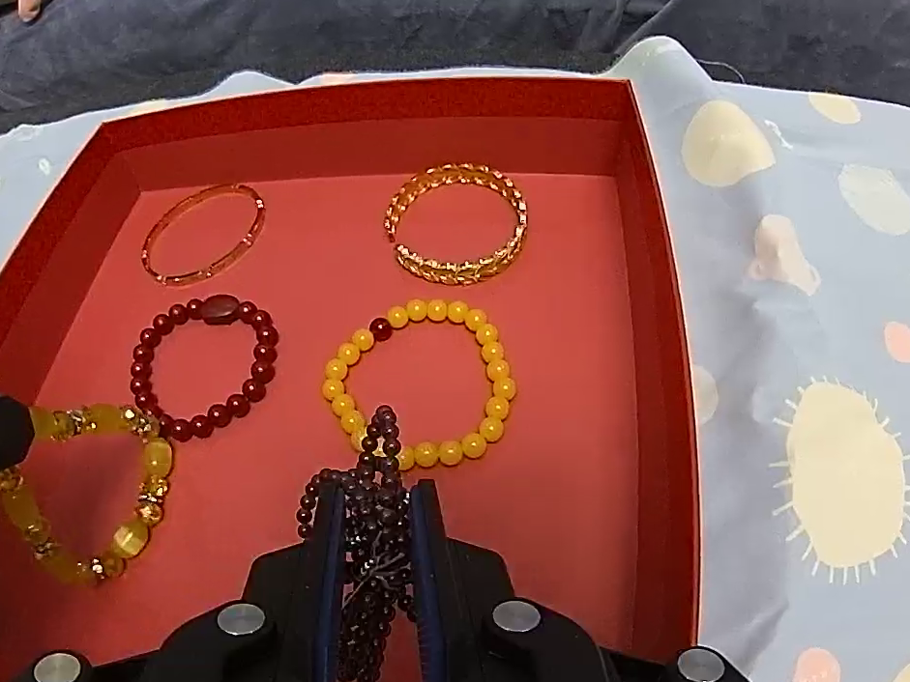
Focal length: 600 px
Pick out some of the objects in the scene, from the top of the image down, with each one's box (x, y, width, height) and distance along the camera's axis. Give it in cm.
1. gold bangle: [384, 163, 144, 123]; 21.3 cm
2. dark red bead bracelet: [130, 295, 149, 146]; 22.8 cm
3. yellow bead bracelet: [321, 298, 195, 173]; 17.9 cm

